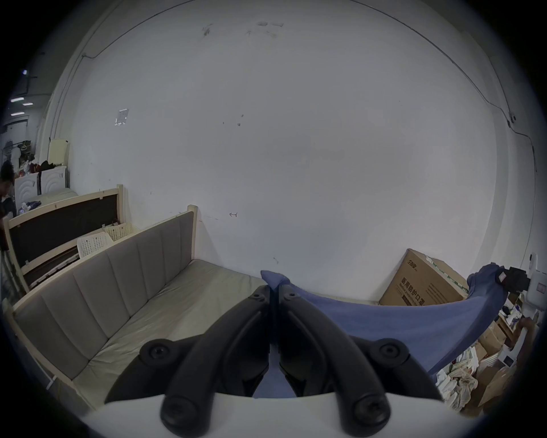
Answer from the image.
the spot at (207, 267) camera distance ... 1027 millimetres
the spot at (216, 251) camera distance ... 1060 millimetres
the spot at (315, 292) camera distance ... 1062 millimetres
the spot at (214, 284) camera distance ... 889 millimetres
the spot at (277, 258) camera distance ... 1024 millimetres
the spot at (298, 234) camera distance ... 967 millimetres
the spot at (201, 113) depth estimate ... 829 millimetres
